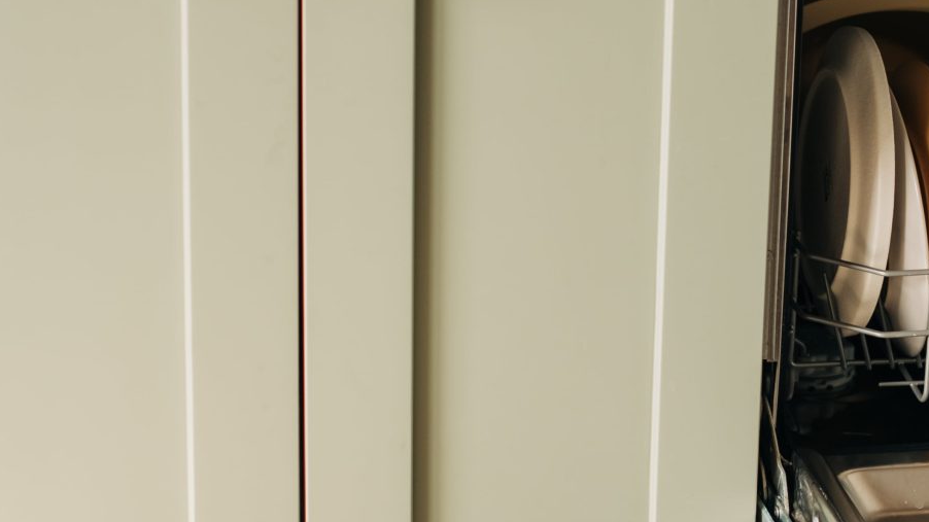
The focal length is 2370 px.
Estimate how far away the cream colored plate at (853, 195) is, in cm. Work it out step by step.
Edge pixels: (855, 27), (844, 324)
Real size: about 21.3 cm
Size in pixels = sqrt((855 - 844)^2 + (324 - 27)^2) = 297 px
Depth = focal length * real size / size in pixels = 2370 * 21.3 / 297 = 170.0 cm
